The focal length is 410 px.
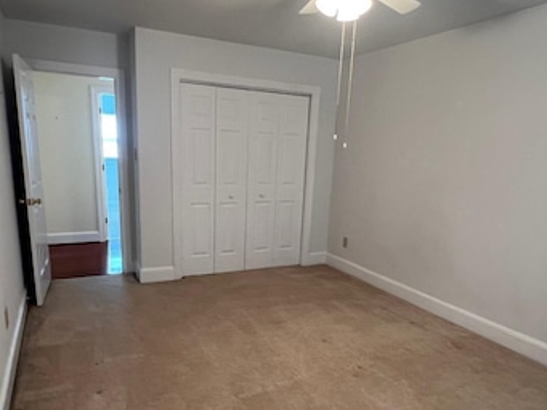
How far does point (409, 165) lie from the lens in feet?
12.7

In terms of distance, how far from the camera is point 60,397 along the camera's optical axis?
2138 mm

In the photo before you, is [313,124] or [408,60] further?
[313,124]

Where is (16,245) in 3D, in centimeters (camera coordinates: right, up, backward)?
(-198, -34, -317)

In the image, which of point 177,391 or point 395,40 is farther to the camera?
point 395,40

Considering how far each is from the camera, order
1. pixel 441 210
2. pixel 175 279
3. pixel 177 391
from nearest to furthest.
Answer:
pixel 177 391
pixel 441 210
pixel 175 279

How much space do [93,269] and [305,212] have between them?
2496 millimetres

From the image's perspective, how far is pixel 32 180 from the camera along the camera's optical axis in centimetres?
347

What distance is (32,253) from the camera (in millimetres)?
3250

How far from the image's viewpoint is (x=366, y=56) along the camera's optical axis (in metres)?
4.42

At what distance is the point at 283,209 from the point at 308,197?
339 mm

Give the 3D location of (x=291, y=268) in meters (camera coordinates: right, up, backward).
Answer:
(0.21, -0.78, -4.81)

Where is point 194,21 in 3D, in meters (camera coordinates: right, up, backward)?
(-0.64, 1.46, -3.54)

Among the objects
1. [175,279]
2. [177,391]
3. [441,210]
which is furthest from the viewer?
[175,279]

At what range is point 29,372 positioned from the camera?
2.37 m

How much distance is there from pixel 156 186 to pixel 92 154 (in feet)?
7.44

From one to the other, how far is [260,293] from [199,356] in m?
1.32

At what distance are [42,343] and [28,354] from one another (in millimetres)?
162

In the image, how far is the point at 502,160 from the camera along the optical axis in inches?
121

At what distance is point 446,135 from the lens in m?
3.51

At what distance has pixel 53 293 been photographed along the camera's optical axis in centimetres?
373

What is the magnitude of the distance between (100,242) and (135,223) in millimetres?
1967
